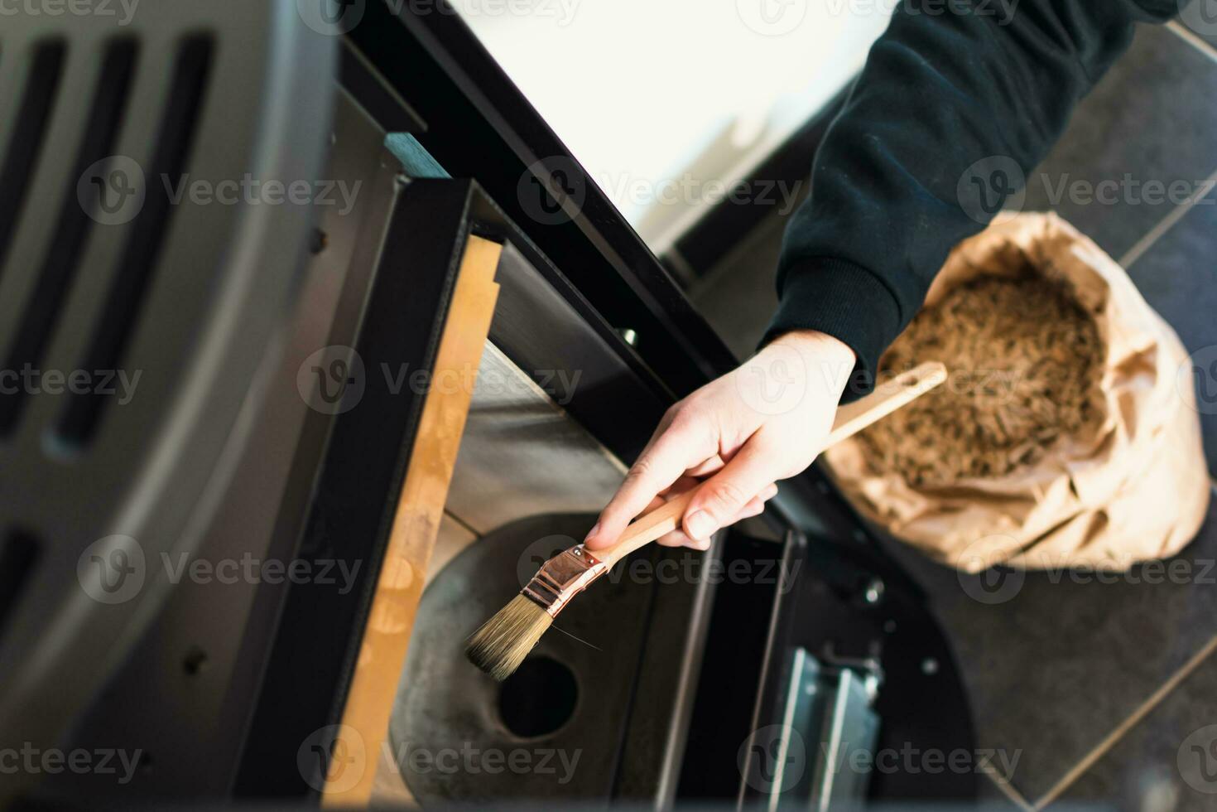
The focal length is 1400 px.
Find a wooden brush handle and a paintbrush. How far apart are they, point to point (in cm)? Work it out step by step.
Wooden brush handle: pixel (840, 432), depth ≈ 83.5 cm
Paintbrush: pixel (644, 529), depth ≈ 73.6 cm
Gap in the image plane ≈ 13.0 cm
Depth gap = 83.5 − 73.6 = 9.9 cm
Distance = √(gap in the image plane² + depth gap²) = √(13.0² + 9.9²) = 16.3 cm
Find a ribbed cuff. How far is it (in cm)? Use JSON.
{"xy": [840, 313], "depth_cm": 83.5}
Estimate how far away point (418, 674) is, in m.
0.88
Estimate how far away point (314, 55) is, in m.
0.47
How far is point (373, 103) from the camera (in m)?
0.62
